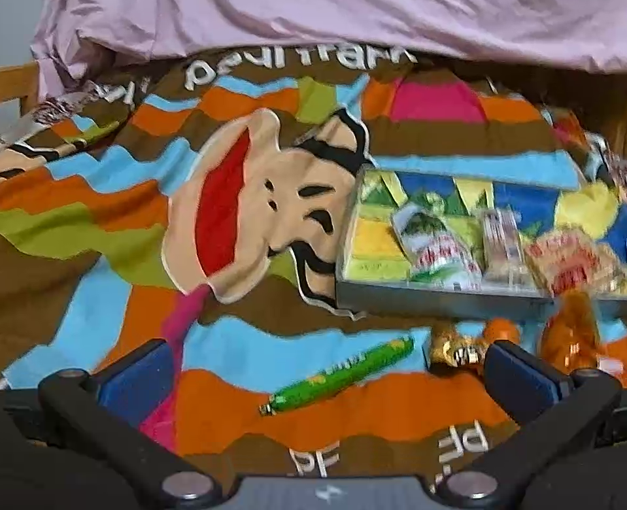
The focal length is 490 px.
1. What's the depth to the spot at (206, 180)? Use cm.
52.9 centimetres
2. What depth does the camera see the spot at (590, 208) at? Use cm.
56.5 centimetres
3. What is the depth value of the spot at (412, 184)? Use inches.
24.2 inches
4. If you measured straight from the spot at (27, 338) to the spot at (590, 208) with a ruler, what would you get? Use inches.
25.0 inches
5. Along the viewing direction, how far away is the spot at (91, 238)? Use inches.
15.6 inches
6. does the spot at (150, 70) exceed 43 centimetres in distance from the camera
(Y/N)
Y
